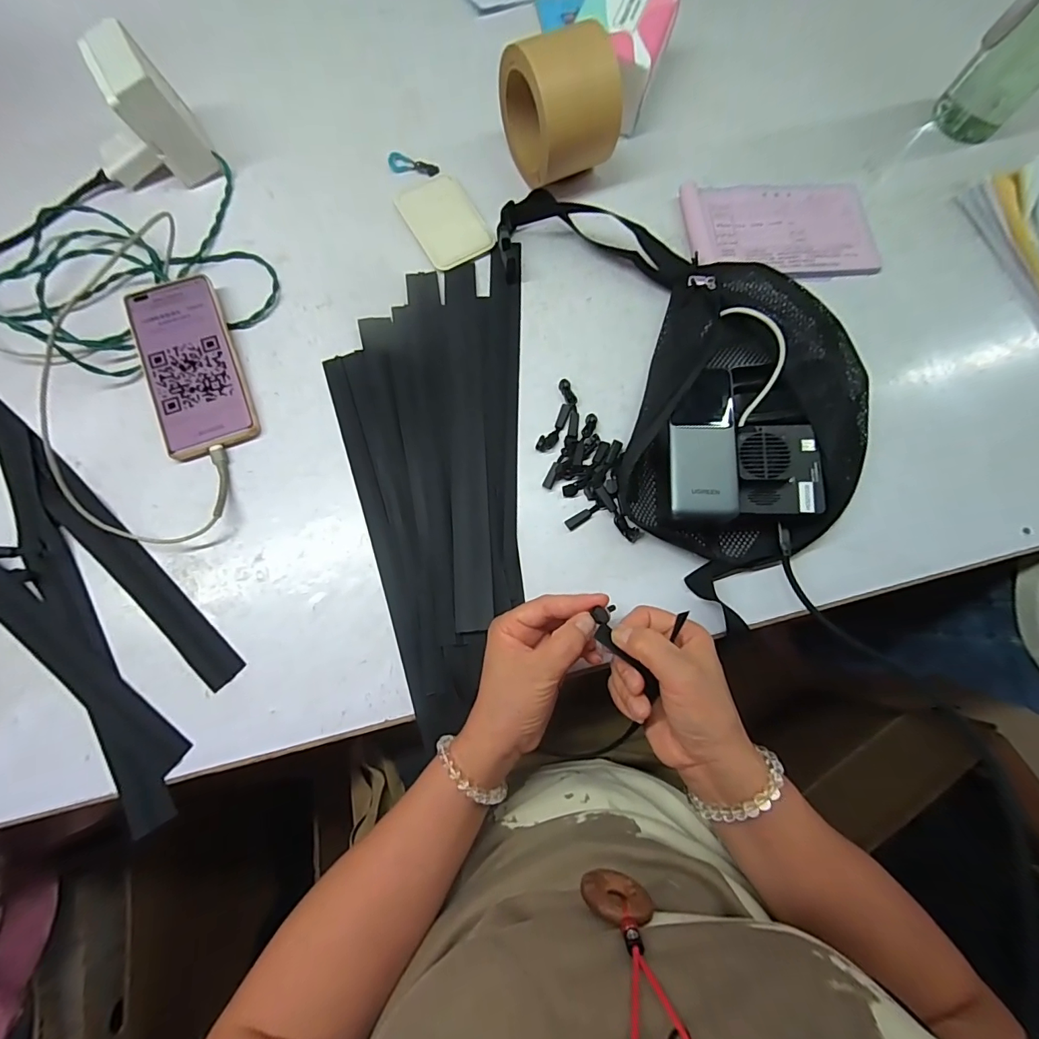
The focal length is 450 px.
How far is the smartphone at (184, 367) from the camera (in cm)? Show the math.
Opposite edges: (155, 286), (207, 454)
True size across the line of sight ≈ 16.0 cm
Size in the image = √((207 - 155)² + (454 - 286)²) = 176 px
Depth = focal length × true size / size in the image = 450 × 16.0 / 176 = 40.9 cm
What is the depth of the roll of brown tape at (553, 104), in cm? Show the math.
Opposite edges: (560, 28), (560, 181)
True size across the line of sight ≈ 14.4 cm
Size in the image = 181 - 28 = 153 px
Depth = focal length × true size / size in the image = 450 × 14.4 / 153 = 42.4 cm
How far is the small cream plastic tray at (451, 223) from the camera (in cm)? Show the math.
Opposite edges: (421, 184), (469, 261)
True size across the line of sight ≈ 9.2 cm
Size in the image = √((469 - 421)² + (261 - 184)²) = 91 px
Depth = focal length × true size / size in the image = 450 × 9.2 / 91 = 45.5 cm
